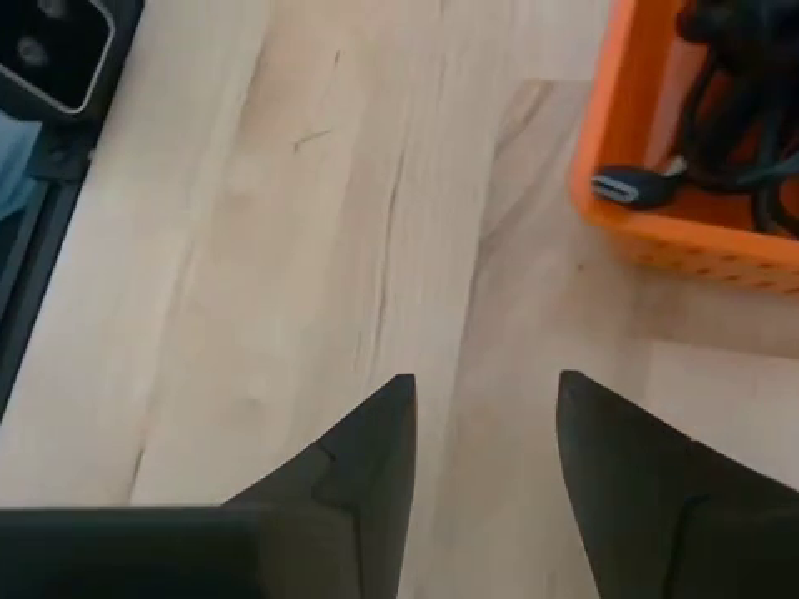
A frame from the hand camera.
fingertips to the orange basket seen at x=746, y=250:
5.4 centimeters
